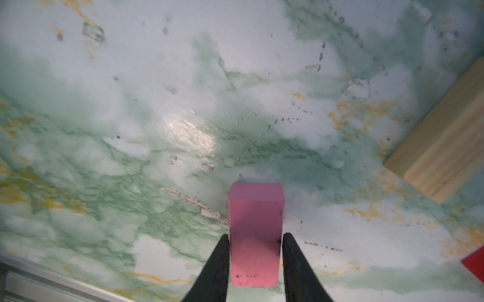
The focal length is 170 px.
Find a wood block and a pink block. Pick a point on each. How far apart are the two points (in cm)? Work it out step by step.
Wood block: at (437, 158), depth ≈ 7.8 cm
Pink block: at (256, 200), depth ≈ 8.4 cm
Difference in the image plane ≈ 8.6 cm
Depth difference = 8.4 - 7.8 = 0.6 cm
Straight-line distance = √(difference in the image plane² + depth difference²) = √(8.6² + 0.6²) = 8.6 cm
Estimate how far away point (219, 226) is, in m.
0.109
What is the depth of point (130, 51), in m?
0.077
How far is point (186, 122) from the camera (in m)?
0.087
